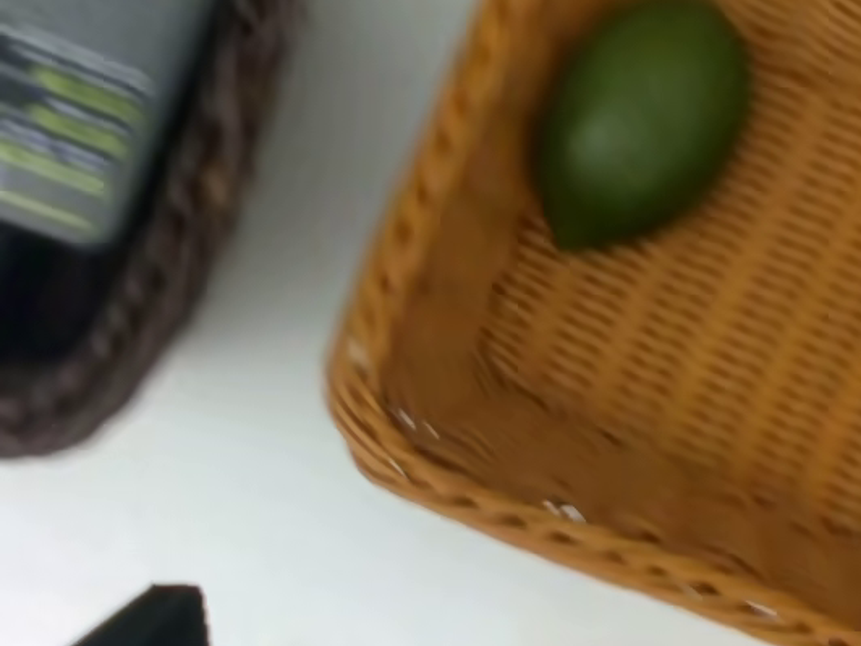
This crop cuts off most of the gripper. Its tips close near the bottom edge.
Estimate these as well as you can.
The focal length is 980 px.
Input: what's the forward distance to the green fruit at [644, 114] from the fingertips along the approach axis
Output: About 18.7 cm
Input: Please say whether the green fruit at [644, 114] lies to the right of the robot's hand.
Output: Yes
